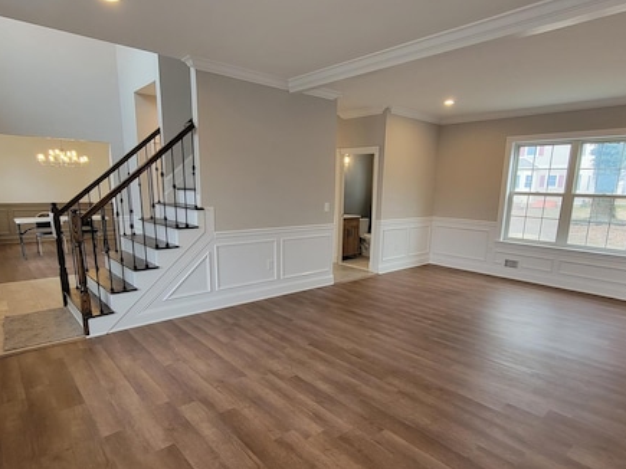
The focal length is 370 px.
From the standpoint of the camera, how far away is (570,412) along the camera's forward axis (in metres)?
2.34

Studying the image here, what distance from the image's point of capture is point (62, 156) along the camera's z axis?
7853 mm

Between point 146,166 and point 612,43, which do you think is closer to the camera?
point 612,43

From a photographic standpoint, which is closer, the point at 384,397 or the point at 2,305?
the point at 384,397

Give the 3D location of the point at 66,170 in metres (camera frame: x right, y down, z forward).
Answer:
(-5.84, -1.46, 9.29)

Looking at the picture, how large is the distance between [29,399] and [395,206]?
209 inches

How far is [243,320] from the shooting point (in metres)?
4.00

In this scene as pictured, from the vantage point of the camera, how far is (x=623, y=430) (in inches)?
84.9

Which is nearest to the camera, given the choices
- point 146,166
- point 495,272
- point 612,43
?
point 612,43

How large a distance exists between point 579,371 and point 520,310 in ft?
5.21

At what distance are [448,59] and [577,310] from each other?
338 centimetres

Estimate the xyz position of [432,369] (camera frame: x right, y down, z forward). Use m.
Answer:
(0.97, 1.10, 2.92)

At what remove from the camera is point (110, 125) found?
22.1ft

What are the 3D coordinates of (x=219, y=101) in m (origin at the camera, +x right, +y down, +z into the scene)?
(-1.00, -1.40, 4.20)

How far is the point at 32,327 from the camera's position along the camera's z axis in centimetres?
367

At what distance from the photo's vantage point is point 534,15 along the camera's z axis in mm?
2646

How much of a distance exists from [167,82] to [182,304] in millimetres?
2803

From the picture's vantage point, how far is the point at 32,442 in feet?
6.72

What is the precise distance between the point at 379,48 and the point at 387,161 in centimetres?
271

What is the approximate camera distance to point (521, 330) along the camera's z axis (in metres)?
3.78

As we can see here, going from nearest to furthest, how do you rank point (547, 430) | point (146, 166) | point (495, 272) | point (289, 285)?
point (547, 430) < point (146, 166) < point (289, 285) < point (495, 272)

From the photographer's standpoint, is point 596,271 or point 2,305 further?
point 596,271

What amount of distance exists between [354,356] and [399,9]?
8.74 ft
